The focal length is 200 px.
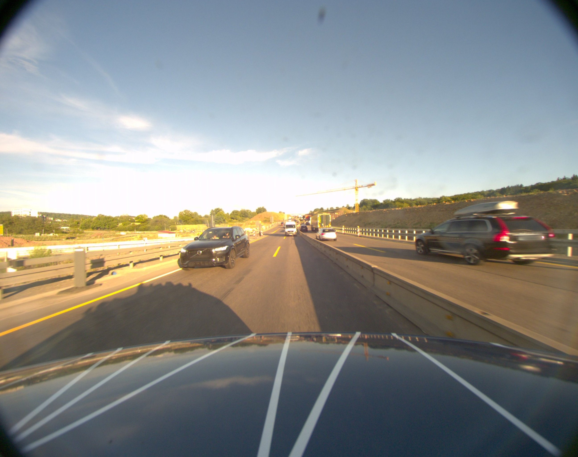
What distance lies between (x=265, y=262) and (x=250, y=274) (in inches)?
106

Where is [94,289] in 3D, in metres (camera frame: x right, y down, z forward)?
(-5.86, 1.76, 6.06)

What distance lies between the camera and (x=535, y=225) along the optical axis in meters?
5.53

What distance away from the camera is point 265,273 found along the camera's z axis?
7663mm

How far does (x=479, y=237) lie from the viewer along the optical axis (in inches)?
274

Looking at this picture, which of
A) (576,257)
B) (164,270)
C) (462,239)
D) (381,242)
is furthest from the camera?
(381,242)

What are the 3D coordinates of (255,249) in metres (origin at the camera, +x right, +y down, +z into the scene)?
(-2.85, 1.51, 16.75)

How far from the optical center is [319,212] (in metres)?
40.3

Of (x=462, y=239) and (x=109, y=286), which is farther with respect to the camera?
(x=462, y=239)

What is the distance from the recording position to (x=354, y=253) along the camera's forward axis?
495 inches

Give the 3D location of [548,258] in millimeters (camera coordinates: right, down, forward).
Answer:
(6529, 699, 5120)

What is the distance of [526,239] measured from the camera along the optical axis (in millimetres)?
5587

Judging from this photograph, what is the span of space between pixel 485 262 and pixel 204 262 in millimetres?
9578

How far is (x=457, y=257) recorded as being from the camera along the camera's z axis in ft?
25.7

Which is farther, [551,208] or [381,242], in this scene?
[381,242]

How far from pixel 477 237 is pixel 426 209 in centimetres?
2885

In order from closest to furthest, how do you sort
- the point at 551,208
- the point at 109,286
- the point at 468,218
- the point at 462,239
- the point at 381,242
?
1. the point at 551,208
2. the point at 109,286
3. the point at 462,239
4. the point at 381,242
5. the point at 468,218

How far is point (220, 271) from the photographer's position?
844cm

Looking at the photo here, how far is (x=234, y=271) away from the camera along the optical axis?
330 inches

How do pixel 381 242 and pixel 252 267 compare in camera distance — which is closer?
pixel 252 267

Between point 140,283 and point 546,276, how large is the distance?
42.1 ft

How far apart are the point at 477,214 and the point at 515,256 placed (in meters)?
20.9

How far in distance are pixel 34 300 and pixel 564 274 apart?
44.2 ft
